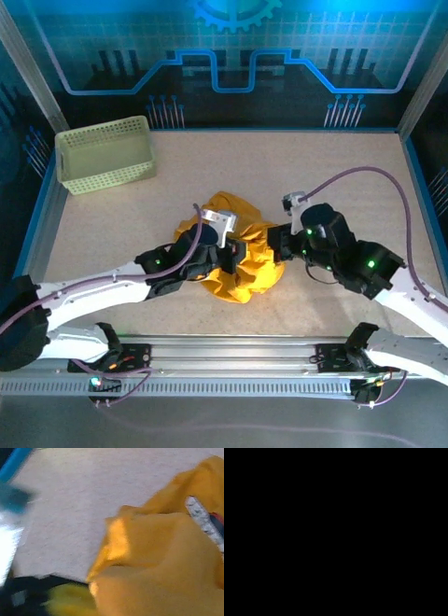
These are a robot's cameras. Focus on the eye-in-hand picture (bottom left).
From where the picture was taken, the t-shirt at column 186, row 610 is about 8.7 cm away.
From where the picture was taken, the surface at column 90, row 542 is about 47.1 cm away.
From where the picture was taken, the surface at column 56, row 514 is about 55.1 cm away.
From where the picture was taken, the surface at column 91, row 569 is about 37.2 cm away.
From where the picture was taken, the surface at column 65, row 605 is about 16.0 cm away.
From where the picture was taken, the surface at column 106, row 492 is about 50.9 cm away.
